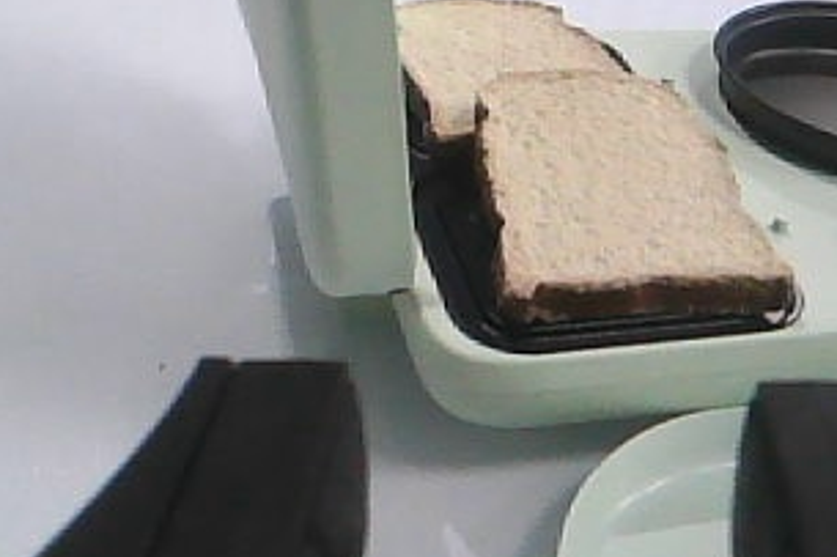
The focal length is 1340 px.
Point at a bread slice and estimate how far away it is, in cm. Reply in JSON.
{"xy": [607, 182], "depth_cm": 51.5}
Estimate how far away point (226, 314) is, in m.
0.542
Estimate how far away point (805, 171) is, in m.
0.592
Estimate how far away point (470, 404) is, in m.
0.456
